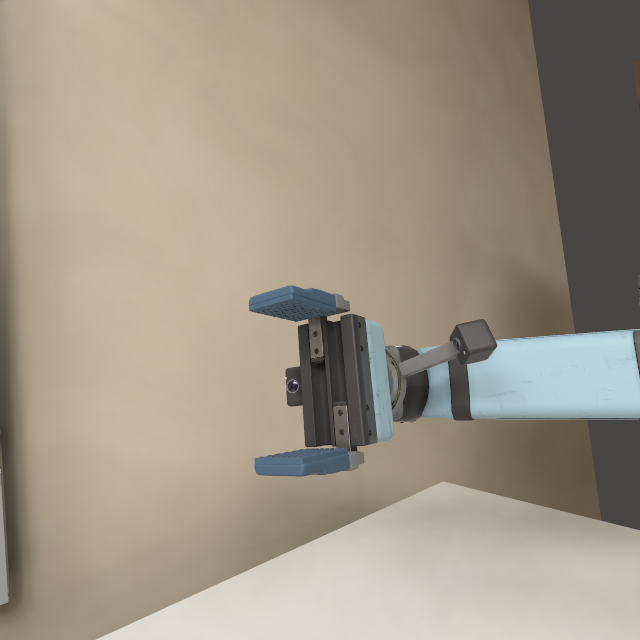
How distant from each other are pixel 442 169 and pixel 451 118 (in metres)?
0.207

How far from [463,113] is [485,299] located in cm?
64.5

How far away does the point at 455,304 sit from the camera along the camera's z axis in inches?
49.66

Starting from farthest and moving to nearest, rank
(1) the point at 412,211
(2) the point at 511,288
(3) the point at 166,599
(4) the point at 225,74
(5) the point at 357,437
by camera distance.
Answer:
(2) the point at 511,288 → (1) the point at 412,211 → (4) the point at 225,74 → (3) the point at 166,599 → (5) the point at 357,437

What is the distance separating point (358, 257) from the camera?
1.042 meters

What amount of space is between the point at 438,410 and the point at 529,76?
1.945 m

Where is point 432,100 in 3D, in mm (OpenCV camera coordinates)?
(359, -700, 1307)

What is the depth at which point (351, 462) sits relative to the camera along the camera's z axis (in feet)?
0.900

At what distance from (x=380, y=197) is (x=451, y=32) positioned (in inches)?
30.87

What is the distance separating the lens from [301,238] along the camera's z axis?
0.942 metres

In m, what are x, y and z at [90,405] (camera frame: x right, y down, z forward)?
(-0.369, 0.137, 0.658)

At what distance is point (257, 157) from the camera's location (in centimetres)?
89.6

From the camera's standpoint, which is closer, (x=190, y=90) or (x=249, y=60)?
(x=190, y=90)

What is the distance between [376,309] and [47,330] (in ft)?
2.331

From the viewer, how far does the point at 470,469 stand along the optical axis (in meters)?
1.216

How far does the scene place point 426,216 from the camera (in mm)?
1224

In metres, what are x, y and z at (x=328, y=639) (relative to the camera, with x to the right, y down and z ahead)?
(0.010, 0.359, 0.460)

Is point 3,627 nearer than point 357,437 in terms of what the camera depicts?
No

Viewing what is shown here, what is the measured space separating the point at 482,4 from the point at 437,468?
1704mm

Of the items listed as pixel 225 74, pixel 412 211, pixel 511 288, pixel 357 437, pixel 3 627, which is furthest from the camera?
pixel 511 288

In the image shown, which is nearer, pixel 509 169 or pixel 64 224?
pixel 64 224

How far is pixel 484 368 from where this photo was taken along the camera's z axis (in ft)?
1.130

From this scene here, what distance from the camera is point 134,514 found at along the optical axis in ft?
2.226
